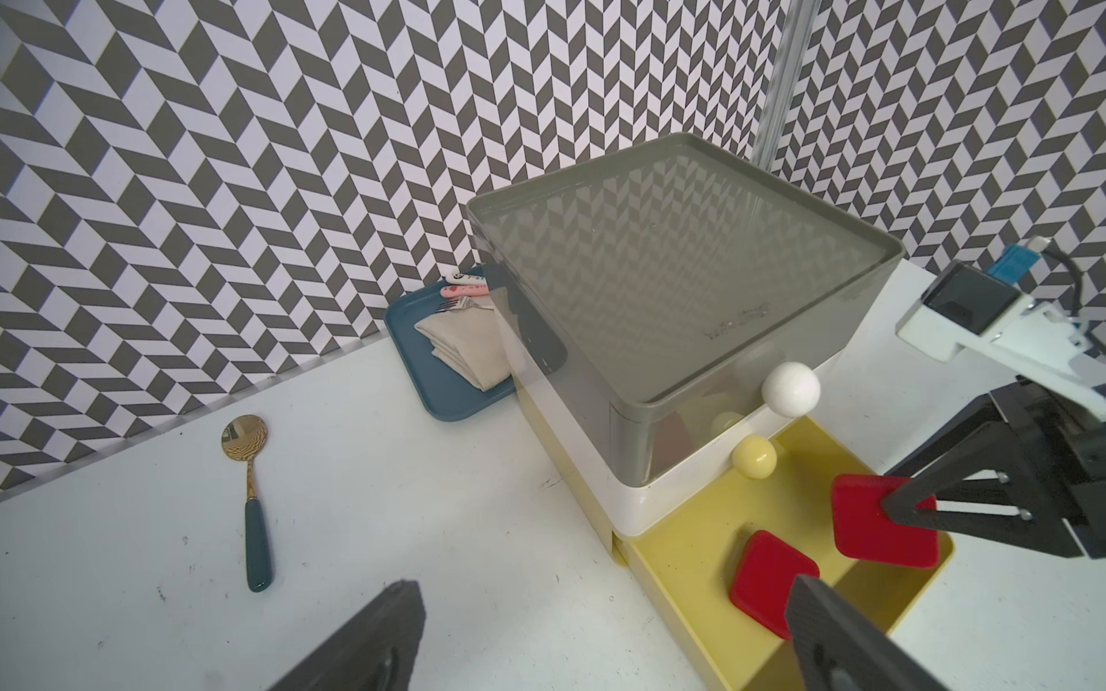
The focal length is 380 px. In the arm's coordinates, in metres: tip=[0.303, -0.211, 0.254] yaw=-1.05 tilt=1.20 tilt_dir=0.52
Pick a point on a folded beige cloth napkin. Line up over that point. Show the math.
Folded beige cloth napkin: pixel (464, 346)
Where the gripper would land: (591, 685)
Gap right in the image ≈ -0.139 m
Gap up in the image ≈ 0.287 m
Image right, in the arm's axes = (cos(yaw), sin(yaw)) = (cos(-1.05), sin(-1.05)) = (0.498, -0.867)
Image up, in the arm's axes = (-sin(yaw), cos(yaw)) = (0.867, 0.498)
Move = gap right · image right + gap up · image up = -0.139 · (0.498, -0.867) + 0.287 · (0.867, 0.498) = (0.180, 0.263) m
Target = tip + move = (0.303, -0.211) + (0.180, 0.263) = (0.483, 0.052) m
Distance to move = √(0.180² + 0.263²) = 0.319 m
Lined up already (within 0.02 m)? 0.319 ≥ 0.02, so no
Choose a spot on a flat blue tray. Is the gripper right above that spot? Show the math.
Flat blue tray: pixel (413, 359)
Where the gripper would land: (591, 685)
Gap right in the image ≈ -0.211 m
Gap up in the image ≈ 0.296 m
Image right, in the arm's axes = (cos(yaw), sin(yaw)) = (cos(-1.05), sin(-1.05)) = (0.498, -0.867)
Image up, in the arm's axes = (-sin(yaw), cos(yaw)) = (0.867, 0.498)
Move = gap right · image right + gap up · image up = -0.211 · (0.498, -0.867) + 0.296 · (0.867, 0.498) = (0.152, 0.330) m
Target = tip + move = (0.303, -0.211) + (0.152, 0.330) = (0.455, 0.119) m
Distance to move = √(0.152² + 0.330²) = 0.363 m
Lined up (within 0.02 m)? 0.363 ≥ 0.02, so no
